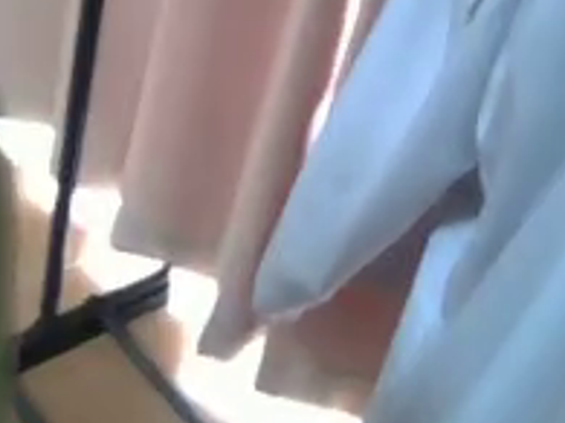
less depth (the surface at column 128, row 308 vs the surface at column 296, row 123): The surface at column 296, row 123.
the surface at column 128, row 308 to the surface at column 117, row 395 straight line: 0.13 m.
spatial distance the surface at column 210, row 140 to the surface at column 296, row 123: 0.12 m.
